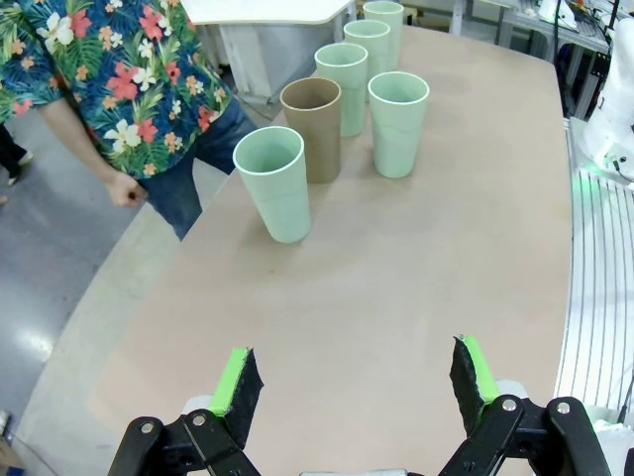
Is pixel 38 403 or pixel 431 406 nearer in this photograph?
pixel 431 406

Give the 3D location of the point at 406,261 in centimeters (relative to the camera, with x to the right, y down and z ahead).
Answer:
(12.7, 2.5, 50.5)

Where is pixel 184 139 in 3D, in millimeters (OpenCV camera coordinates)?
(-322, -253, 805)

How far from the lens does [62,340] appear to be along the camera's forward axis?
1470 mm

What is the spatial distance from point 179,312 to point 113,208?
1.799 metres

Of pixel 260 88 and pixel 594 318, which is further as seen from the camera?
pixel 260 88

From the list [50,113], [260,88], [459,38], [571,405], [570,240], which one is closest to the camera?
[571,405]

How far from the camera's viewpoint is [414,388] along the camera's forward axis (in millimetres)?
407

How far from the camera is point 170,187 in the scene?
88.0cm

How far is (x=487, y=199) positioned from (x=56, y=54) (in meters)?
0.830

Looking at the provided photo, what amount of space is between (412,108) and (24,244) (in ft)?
8.446

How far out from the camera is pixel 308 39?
93.38 inches

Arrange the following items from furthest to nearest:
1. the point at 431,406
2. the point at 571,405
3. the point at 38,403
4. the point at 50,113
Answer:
the point at 38,403 → the point at 50,113 → the point at 431,406 → the point at 571,405

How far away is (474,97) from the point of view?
70.7 cm

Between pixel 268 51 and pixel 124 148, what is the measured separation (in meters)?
1.707

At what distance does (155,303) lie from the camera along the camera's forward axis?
19.84 inches

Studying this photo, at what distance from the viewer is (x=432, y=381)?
409 mm

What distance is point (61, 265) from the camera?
1741 millimetres

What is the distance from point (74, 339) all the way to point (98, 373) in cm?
26.0

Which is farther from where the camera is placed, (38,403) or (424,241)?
(38,403)

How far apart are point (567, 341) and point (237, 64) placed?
2.379m

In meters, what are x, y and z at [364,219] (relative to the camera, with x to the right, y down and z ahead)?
(0.071, -0.037, 0.551)

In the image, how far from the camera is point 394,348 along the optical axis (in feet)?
1.437
